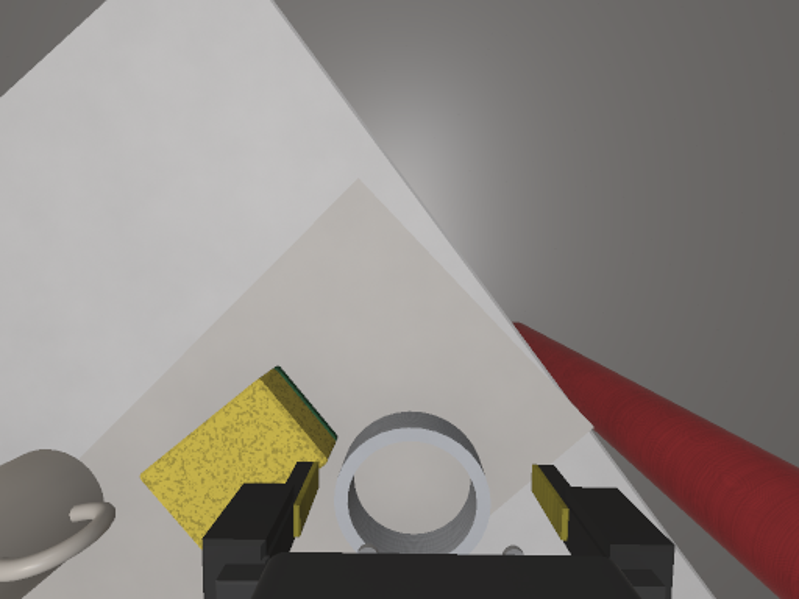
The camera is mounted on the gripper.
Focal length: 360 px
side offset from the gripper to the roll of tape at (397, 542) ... Left: 0.012 m.
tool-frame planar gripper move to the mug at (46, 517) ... Left: 0.216 m, down: 0.065 m.
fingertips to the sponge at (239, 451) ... 0.124 m.
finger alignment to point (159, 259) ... Left: 0.164 m, up: 0.086 m.
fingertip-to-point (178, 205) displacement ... Left: 0.150 m, up: 0.120 m, forward: 0.099 m.
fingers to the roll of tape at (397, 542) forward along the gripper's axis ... 0.087 m.
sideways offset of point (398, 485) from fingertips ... Left: 0.011 m.
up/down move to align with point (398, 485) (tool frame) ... Down: 0.062 m.
